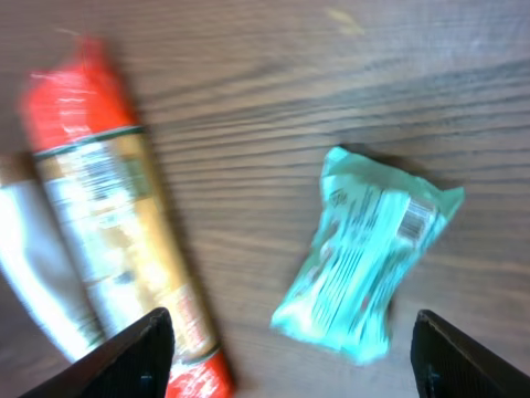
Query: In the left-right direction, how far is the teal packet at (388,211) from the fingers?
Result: 54 millimeters to the right.
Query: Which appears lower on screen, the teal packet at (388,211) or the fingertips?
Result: The fingertips.
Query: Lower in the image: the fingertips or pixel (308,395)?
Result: Pixel (308,395).
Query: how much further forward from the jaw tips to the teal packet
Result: ~108 millimeters.
